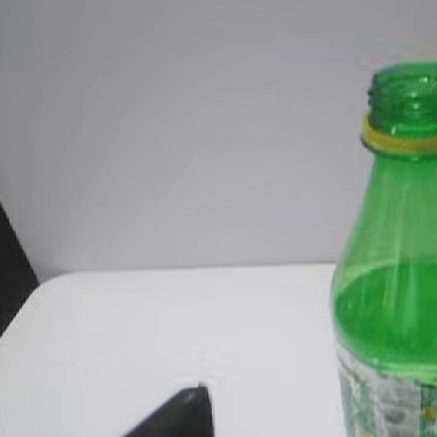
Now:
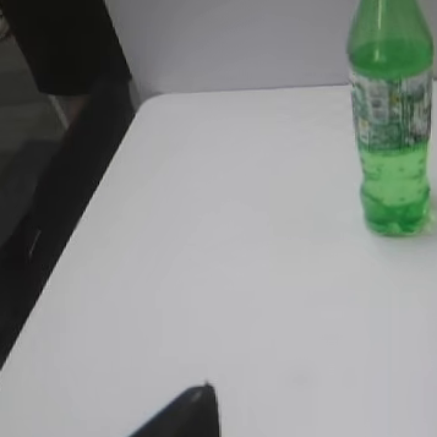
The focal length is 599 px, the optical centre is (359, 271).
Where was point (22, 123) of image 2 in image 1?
out of view
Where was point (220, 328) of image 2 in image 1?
out of view
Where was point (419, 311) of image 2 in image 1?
out of view
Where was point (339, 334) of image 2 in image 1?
out of view
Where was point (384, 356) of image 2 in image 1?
out of view
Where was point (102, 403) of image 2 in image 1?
out of view
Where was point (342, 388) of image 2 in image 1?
out of view
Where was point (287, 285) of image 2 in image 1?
out of view
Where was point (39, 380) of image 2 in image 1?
out of view
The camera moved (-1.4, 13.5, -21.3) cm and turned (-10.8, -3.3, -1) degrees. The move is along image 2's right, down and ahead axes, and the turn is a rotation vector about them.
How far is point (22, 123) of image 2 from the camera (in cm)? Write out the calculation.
Match in image 1: out of view, so can't triangulate
Depth ≈ 227.4 cm
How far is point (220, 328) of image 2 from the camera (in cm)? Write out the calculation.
Match in image 1: out of view, so can't triangulate
Depth ≈ 47.2 cm
